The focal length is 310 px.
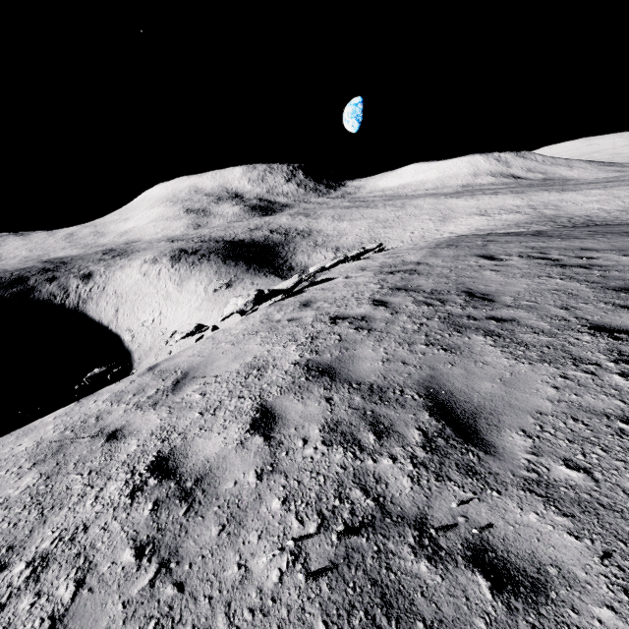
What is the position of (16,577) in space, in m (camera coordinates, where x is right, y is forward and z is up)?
(-2.11, 2.22, -1.86)

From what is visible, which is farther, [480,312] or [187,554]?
[480,312]

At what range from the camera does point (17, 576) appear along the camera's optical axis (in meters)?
2.23

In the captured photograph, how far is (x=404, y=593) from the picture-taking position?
1779mm

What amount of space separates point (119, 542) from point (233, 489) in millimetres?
841

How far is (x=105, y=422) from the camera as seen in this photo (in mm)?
4379

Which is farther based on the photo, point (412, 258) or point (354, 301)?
point (412, 258)

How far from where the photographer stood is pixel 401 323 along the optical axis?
5527 millimetres

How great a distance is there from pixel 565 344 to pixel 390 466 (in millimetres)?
3181

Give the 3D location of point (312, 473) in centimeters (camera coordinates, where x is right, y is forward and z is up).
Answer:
(-2, 267, -135)

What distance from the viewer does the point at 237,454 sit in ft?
9.82

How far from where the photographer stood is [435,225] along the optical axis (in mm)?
77438

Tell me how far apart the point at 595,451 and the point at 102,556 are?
12.4 feet

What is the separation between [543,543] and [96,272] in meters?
87.0

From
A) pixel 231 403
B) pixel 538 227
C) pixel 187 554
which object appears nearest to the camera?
pixel 187 554

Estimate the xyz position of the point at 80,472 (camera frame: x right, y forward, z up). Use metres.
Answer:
(-2.48, 3.33, -1.67)

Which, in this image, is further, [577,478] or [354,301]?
[354,301]

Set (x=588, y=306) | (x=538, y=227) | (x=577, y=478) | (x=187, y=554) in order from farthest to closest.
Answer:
(x=538, y=227), (x=588, y=306), (x=577, y=478), (x=187, y=554)

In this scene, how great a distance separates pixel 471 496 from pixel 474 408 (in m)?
1.08

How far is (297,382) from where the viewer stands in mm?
4090

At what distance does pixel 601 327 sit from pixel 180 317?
6230 cm

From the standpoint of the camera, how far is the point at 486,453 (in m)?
2.62

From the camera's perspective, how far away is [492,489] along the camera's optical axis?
231 centimetres
